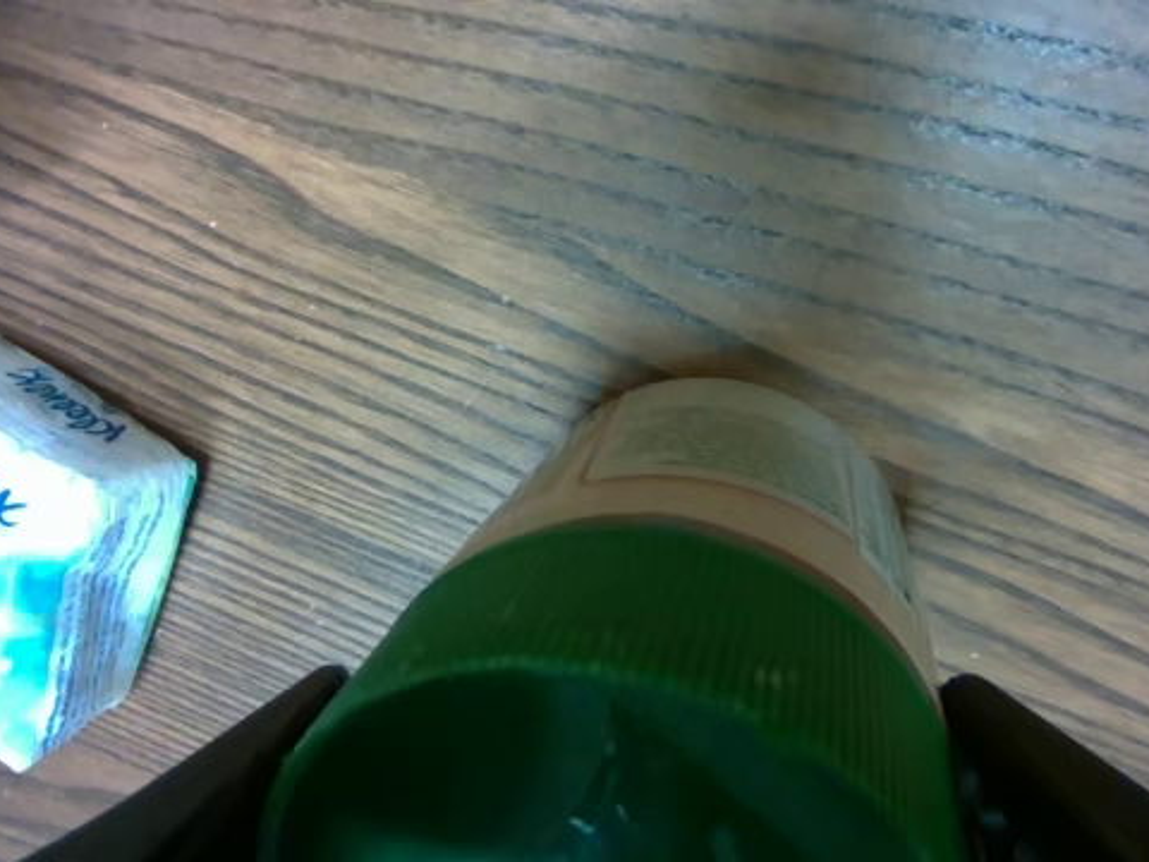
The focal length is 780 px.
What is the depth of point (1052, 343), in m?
0.124
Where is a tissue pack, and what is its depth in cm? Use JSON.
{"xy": [51, 489], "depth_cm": 13.8}
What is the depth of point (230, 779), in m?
0.066
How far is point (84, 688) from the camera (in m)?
0.163
